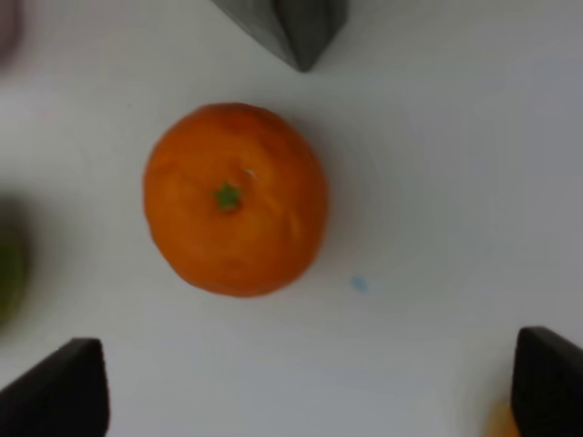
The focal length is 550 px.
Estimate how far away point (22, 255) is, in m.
0.255
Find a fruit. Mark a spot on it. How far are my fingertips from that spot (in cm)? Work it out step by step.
Where the fingertips would meet: pixel (311, 363), depth ≈ 12.0 cm
Fruit: pixel (235, 190), depth ≈ 19.5 cm
Forward = object depth - fingertip depth = 19.5 - 12.0 = 7.5 cm
Right of the fingertips ≈ -2.4 cm
Down from the fingertips ≈ -4.2 cm
Straight-line distance = √(forward² + right² + down²) = √(7.5² + (-2.4)² + (-4.2)²) = 8.9 cm
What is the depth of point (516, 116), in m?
0.238
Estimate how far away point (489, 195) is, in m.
0.240
